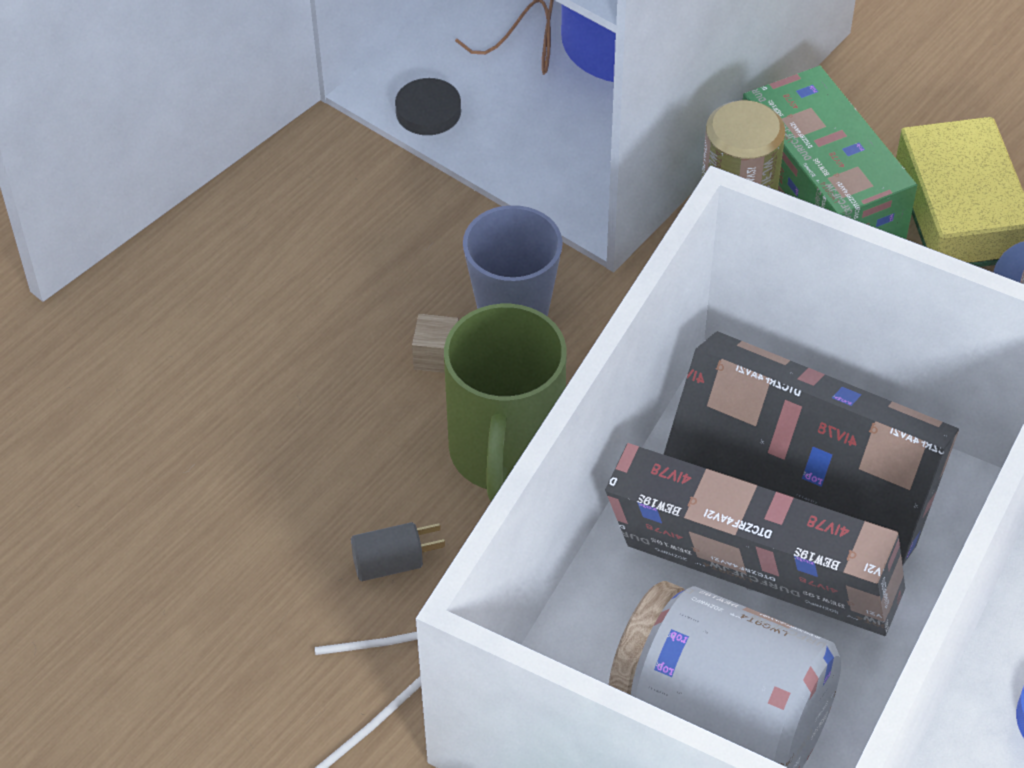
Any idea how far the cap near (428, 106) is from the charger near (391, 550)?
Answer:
About 0.40 metres.
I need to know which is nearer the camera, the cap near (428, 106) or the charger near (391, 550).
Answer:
The charger.
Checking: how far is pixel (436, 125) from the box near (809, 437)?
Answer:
About 0.42 metres.
